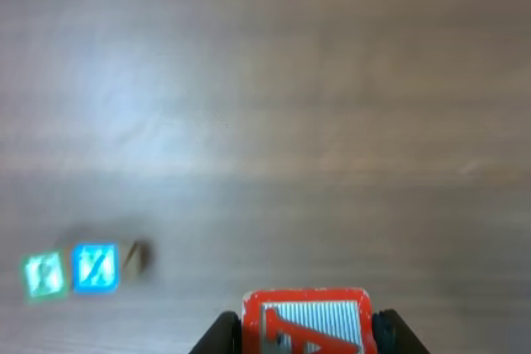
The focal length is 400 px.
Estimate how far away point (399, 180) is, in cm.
26.8
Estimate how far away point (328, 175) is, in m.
0.272
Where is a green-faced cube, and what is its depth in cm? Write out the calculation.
Position in the image: (46, 281)
Endpoints: (41, 254), (49, 299)
Apparent size = √((49 − 41)² + (299 − 254)²) = 46 px
True size ≈ 3.0 cm
Distance = focal length × true size / apparent size = 400 × 3.0 / 46 = 26.1 cm
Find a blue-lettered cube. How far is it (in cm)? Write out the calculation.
Position in the image: (95, 257)
Endpoints: (94, 245), (97, 293)
Apparent size = √((97 − 94)² + (293 − 245)²) = 48 px
True size ≈ 3.1 cm
Distance = focal length × true size / apparent size = 400 × 3.1 / 48 = 25.8 cm
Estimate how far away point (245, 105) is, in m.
0.274
